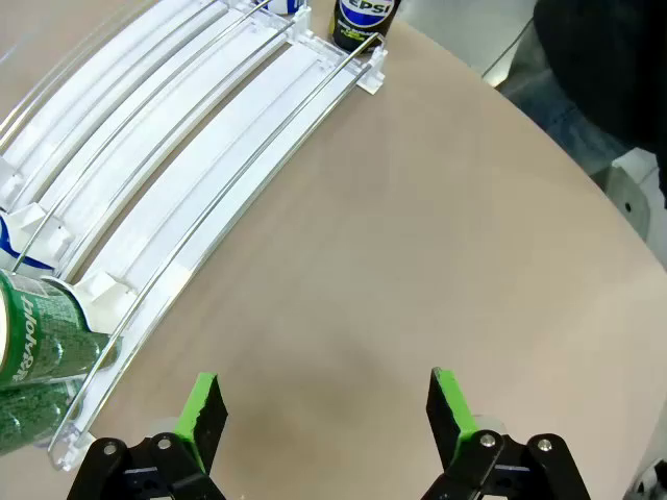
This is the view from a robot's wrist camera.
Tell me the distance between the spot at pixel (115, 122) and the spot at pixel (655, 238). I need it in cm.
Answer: 158.0 centimetres or so.
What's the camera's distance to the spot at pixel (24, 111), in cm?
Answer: That's 24.0 centimetres.
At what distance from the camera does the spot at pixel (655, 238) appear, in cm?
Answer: Close to 104.7 centimetres.
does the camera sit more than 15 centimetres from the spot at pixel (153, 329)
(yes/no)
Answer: yes
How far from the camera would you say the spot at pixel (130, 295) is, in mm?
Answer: Approximately 222 millimetres.
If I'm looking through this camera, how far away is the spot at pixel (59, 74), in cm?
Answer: Close to 25.3 centimetres.
